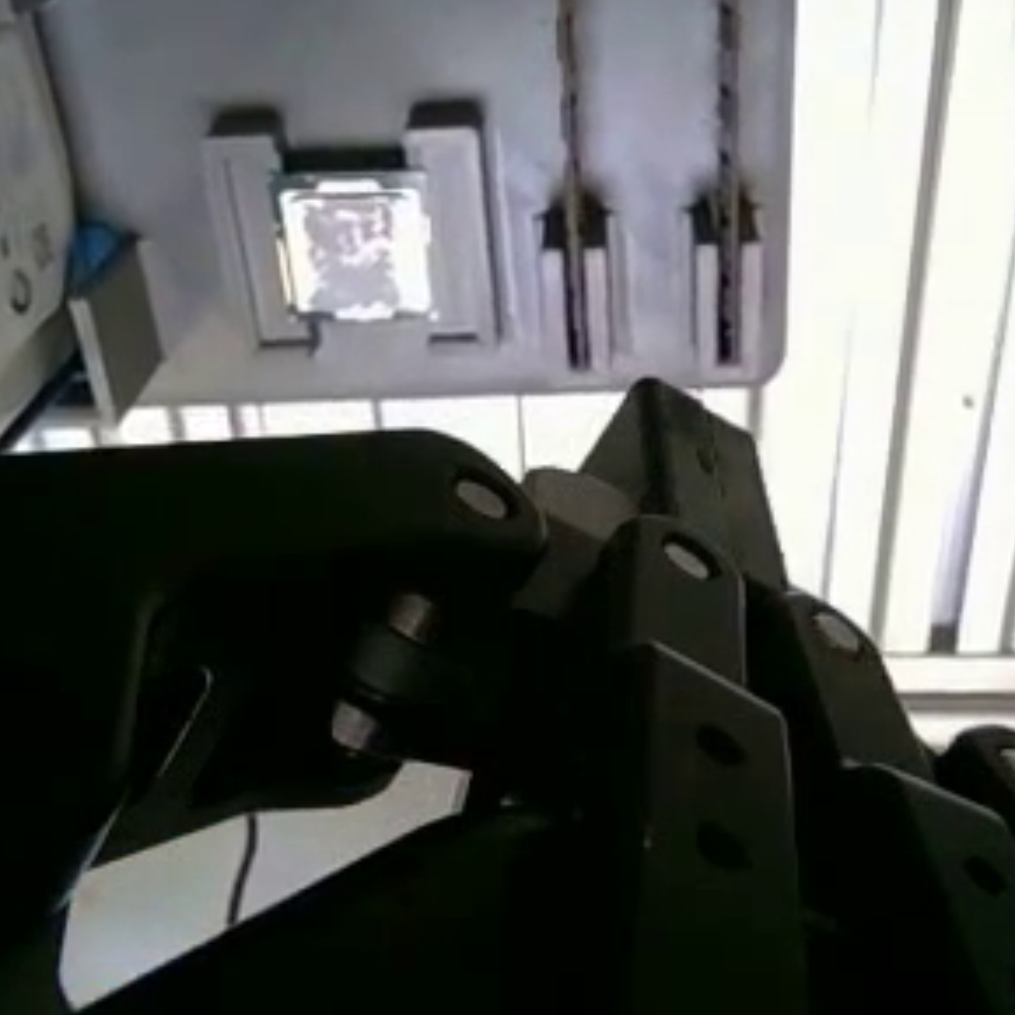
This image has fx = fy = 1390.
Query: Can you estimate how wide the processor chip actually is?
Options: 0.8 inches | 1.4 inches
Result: 1.4 inches
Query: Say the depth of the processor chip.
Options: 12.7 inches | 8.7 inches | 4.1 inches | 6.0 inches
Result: 12.7 inches
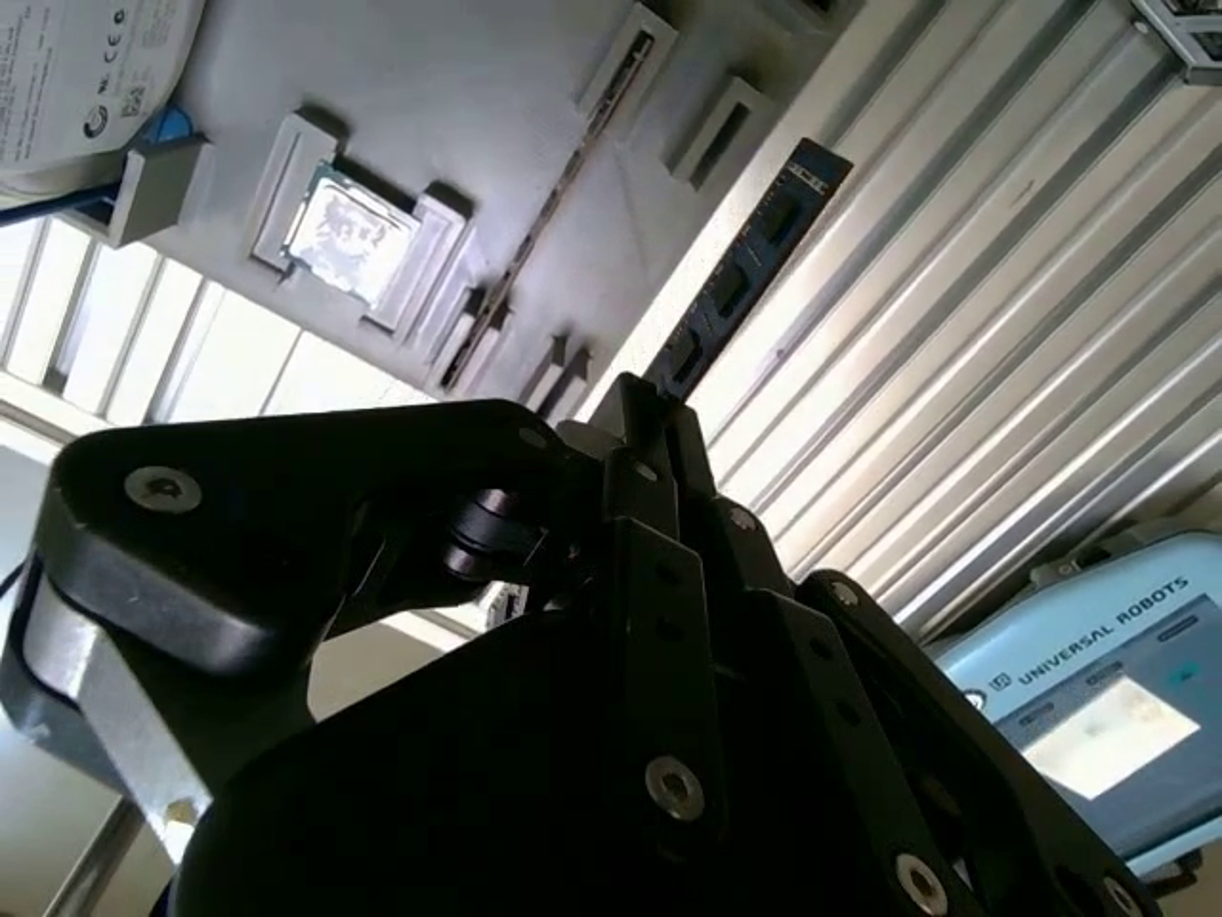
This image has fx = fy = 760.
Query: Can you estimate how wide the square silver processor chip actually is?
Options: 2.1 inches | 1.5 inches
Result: 1.5 inches
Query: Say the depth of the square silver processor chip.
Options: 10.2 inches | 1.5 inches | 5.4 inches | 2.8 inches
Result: 10.2 inches
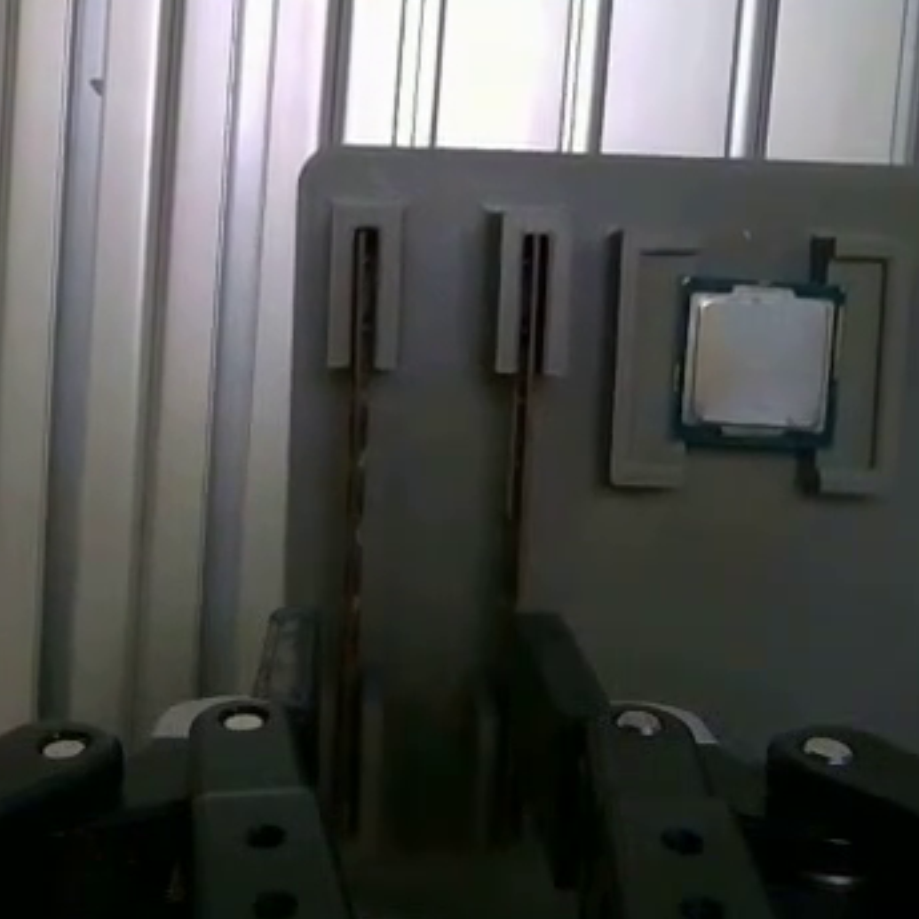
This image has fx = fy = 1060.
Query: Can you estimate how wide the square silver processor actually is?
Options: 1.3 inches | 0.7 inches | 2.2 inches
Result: 1.3 inches
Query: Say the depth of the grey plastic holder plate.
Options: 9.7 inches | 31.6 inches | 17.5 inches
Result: 9.7 inches
